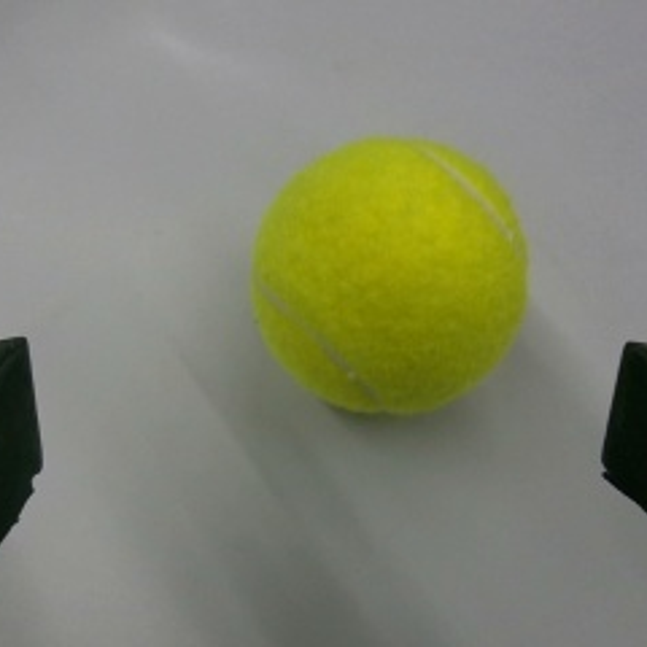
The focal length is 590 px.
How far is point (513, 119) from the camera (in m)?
0.211
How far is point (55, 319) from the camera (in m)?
0.173
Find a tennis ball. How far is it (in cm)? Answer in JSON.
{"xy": [389, 254], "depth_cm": 11.4}
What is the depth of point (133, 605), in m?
0.143
